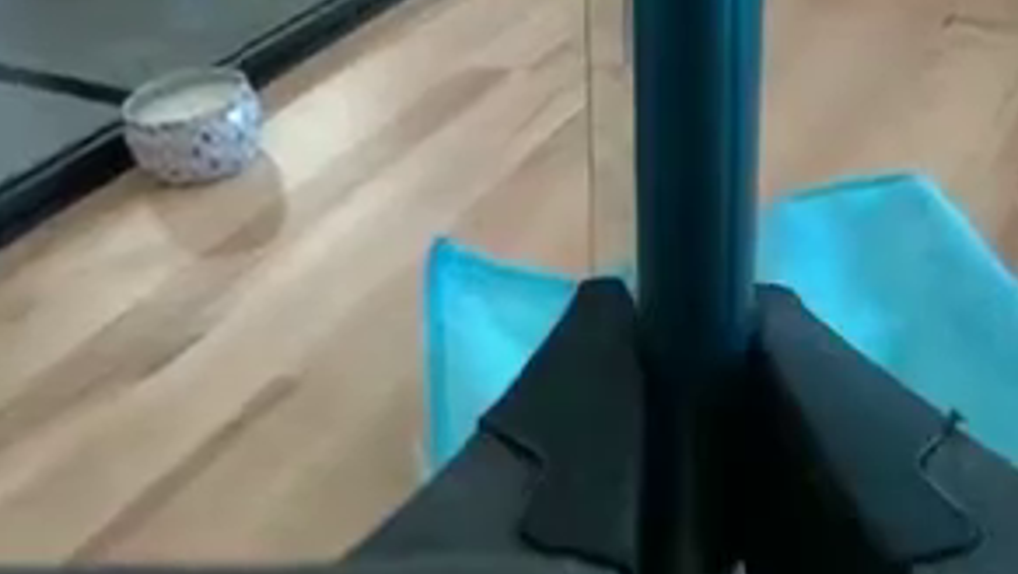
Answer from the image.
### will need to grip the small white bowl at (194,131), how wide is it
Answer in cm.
6.7

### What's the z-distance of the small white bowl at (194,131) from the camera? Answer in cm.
55.3

